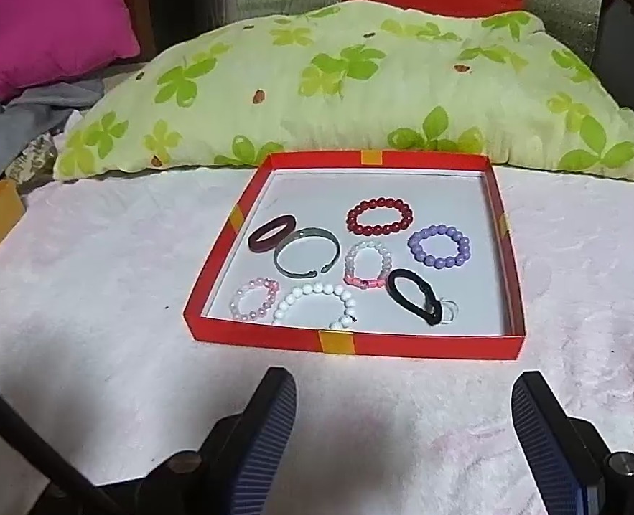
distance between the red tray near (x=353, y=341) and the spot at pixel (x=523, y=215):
255 millimeters.
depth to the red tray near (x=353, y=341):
318 millimeters.
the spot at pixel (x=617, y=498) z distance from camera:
59 millimeters.
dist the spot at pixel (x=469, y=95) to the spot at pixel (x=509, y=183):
117 millimeters.
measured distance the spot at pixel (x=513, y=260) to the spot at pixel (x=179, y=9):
1078 millimeters.
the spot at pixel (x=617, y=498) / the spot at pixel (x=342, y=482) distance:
227 millimeters.
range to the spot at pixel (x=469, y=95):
478 millimeters.
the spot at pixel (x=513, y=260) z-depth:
349 millimeters.
